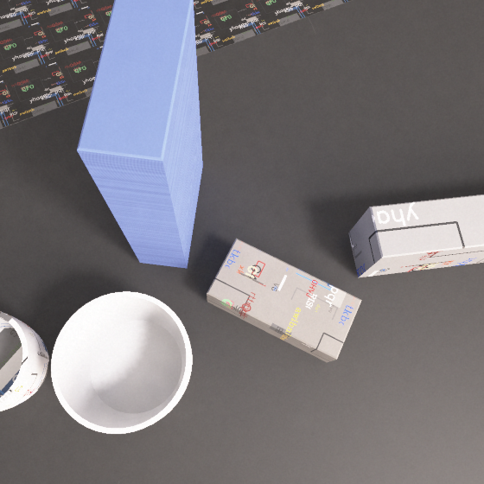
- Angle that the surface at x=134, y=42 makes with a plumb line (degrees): 90
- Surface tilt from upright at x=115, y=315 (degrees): 11
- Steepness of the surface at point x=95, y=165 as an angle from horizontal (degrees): 90
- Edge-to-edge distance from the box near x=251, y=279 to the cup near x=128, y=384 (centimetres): 2.3
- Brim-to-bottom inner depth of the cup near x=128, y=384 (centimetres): 4.4
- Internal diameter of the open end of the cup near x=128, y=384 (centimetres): 6.2
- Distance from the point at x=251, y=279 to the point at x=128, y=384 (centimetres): 9.2
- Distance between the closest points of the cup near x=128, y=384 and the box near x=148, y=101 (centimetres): 2.9
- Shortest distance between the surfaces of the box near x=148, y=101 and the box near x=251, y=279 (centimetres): 2.1
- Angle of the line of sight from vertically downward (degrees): 18
